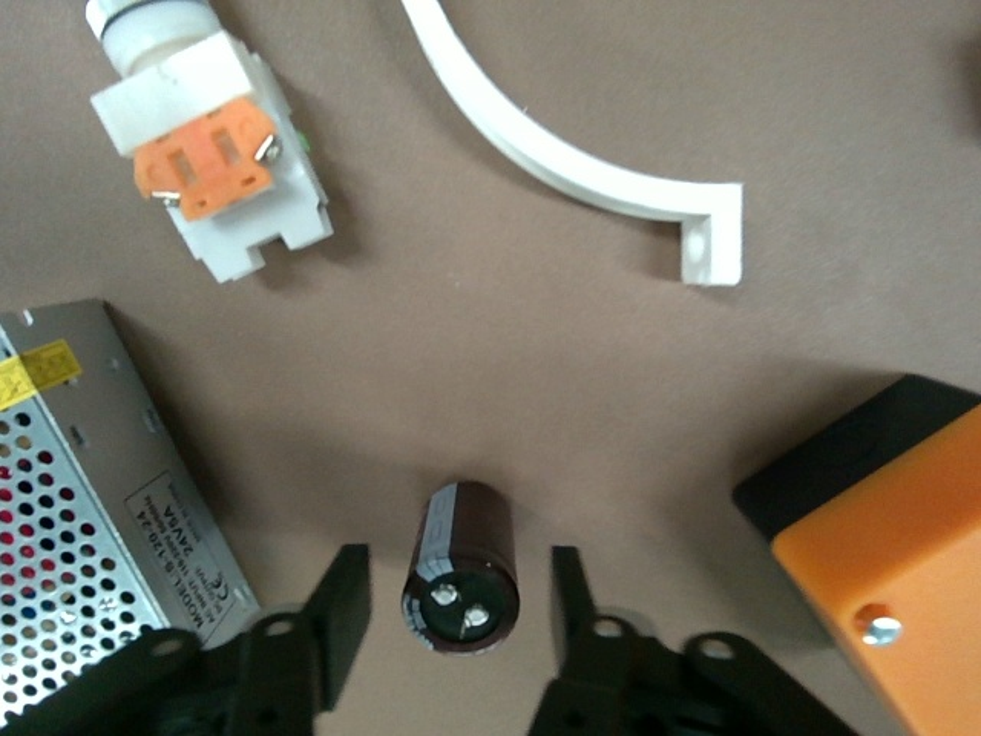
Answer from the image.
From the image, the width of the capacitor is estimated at 27 millimeters.
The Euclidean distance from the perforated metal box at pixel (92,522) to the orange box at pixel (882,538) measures 194 millimeters.
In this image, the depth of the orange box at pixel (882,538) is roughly 140 millimeters.
